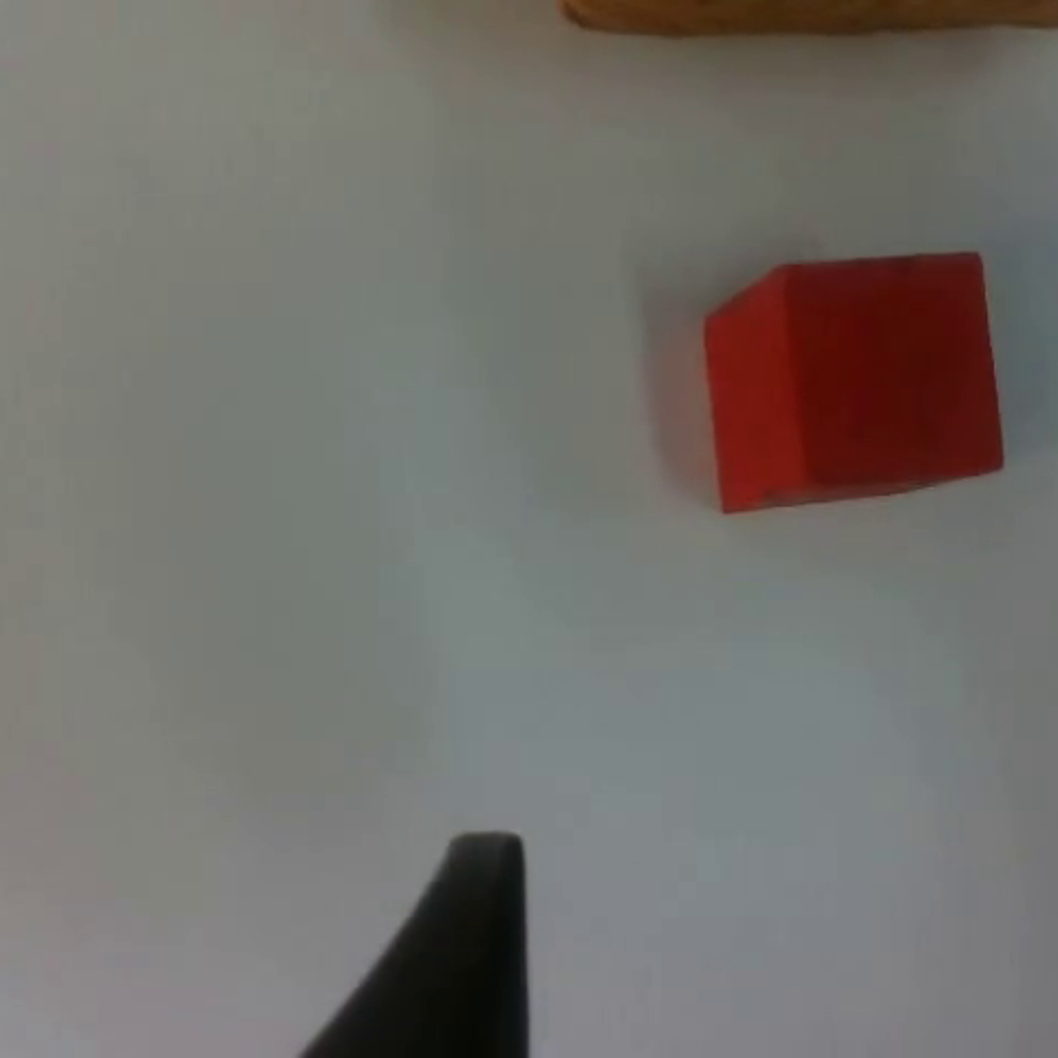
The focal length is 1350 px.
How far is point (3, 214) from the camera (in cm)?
29.7
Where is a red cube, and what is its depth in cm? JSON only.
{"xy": [851, 375], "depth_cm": 29.1}
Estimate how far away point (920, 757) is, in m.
0.345
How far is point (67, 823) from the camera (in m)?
0.291
